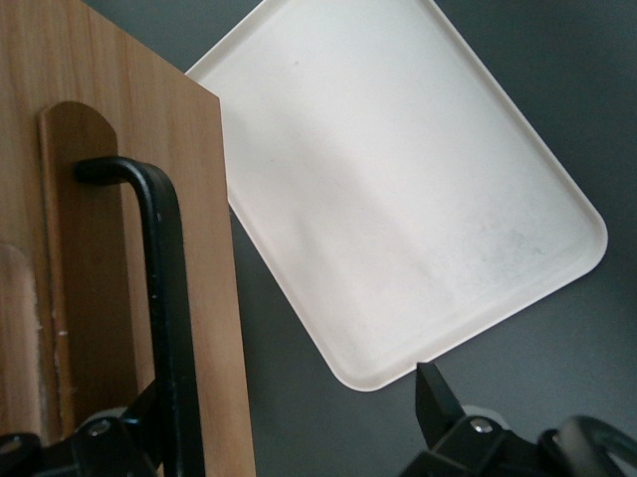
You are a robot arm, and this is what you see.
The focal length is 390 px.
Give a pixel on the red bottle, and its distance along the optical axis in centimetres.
no red bottle in view
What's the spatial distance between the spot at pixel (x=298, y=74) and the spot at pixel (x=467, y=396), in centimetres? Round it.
35cm
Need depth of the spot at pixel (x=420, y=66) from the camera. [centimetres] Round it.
35cm
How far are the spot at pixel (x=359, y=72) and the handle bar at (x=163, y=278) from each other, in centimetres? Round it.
32cm
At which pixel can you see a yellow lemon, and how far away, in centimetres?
not in the image
